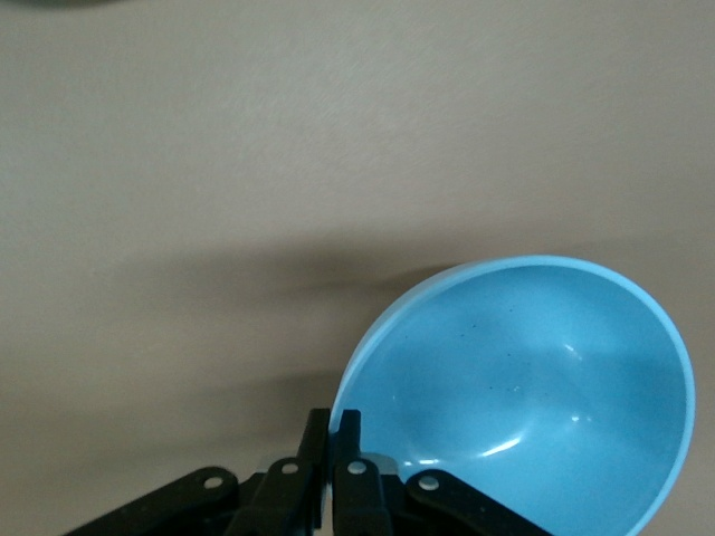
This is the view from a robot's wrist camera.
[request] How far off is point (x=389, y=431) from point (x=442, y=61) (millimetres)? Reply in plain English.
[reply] A straight line from point (x=442, y=61) to point (x=389, y=431) would be 162 millimetres long.
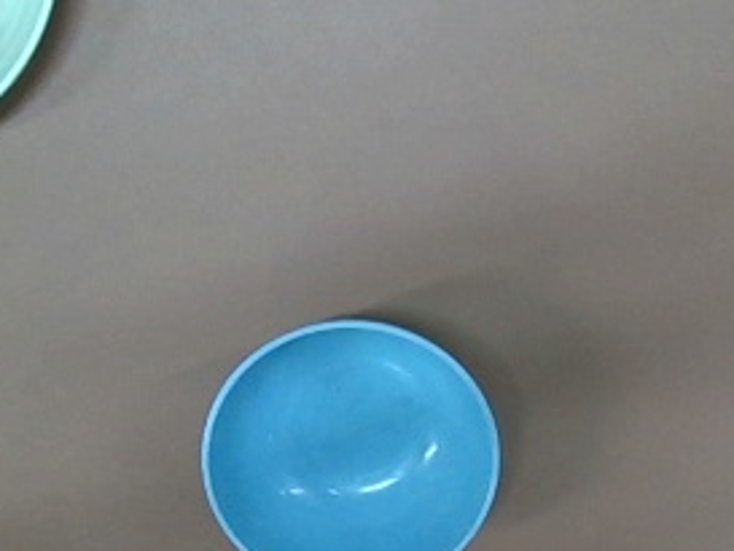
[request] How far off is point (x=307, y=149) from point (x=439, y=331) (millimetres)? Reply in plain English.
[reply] A straight line from point (x=439, y=331) to point (x=307, y=149) would be 108 millimetres long.
